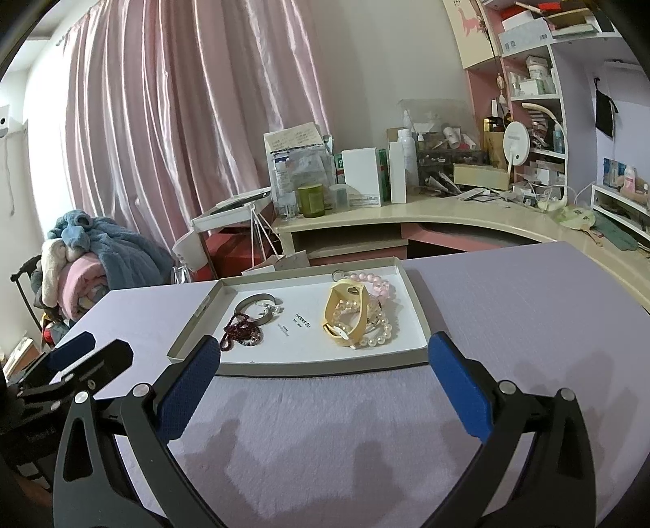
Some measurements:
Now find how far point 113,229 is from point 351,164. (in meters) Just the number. 1.119
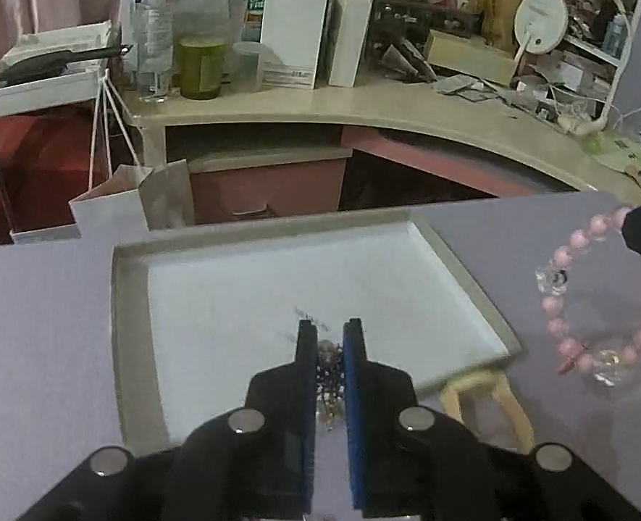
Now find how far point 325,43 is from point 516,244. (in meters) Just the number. 0.521
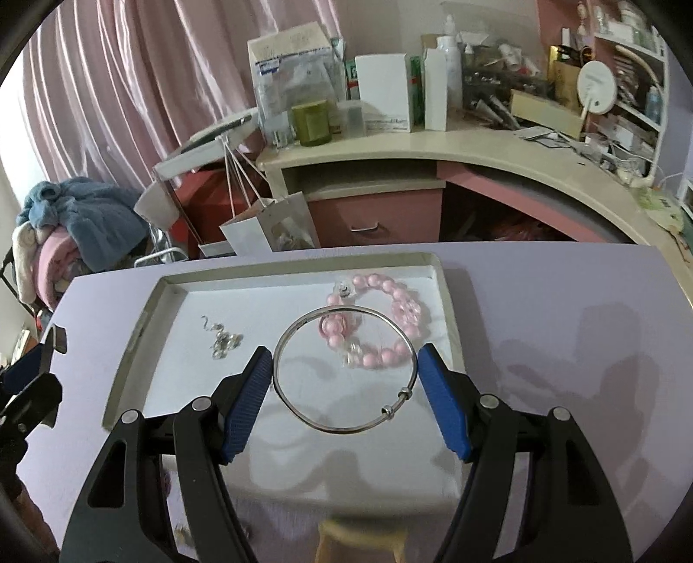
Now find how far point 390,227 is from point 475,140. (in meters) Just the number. 0.294
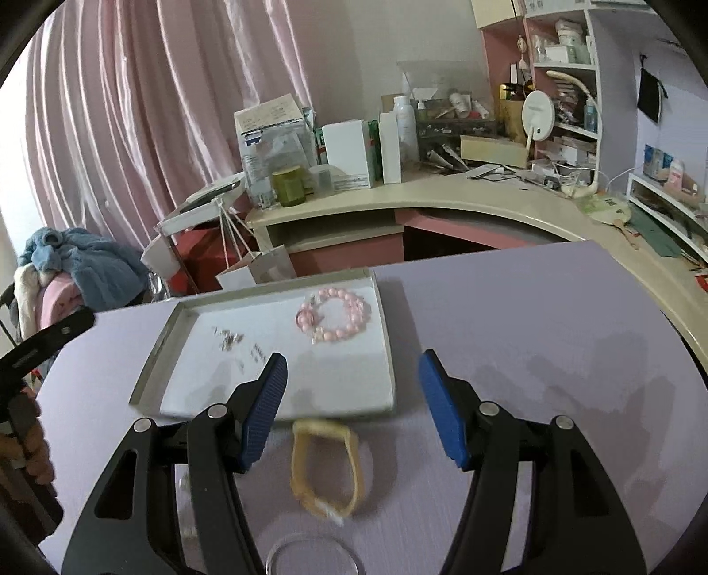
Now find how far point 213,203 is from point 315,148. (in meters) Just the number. 0.301
